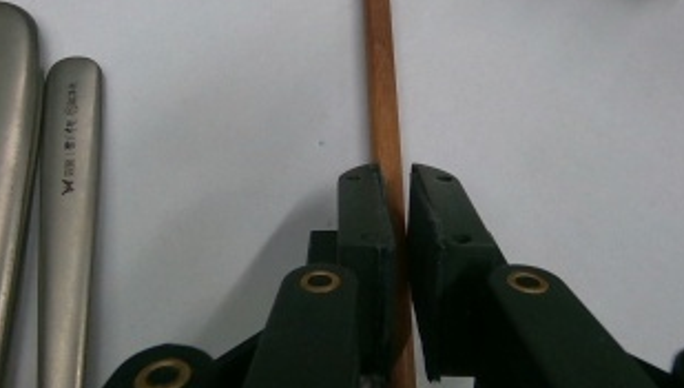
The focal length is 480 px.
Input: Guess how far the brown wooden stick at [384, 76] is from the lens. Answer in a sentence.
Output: The brown wooden stick at [384, 76] is at a depth of 12.8 centimeters.
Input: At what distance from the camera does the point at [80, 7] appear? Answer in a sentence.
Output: The distance from the camera to the point at [80, 7] is 12.7 centimeters.
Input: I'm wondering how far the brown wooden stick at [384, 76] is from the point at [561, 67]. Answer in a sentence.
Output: Measured point to point, the point at [561, 67] and the brown wooden stick at [384, 76] are 5.6 centimeters apart.
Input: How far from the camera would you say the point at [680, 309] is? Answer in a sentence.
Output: The point at [680, 309] sits 11.5 centimeters from the camera.
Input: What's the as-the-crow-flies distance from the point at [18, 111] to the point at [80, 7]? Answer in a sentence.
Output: The vector from the point at [18, 111] to the point at [80, 7] has a length of 3.6 centimeters.
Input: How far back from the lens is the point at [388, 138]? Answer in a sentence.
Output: The point at [388, 138] sits 11.6 centimeters from the camera.
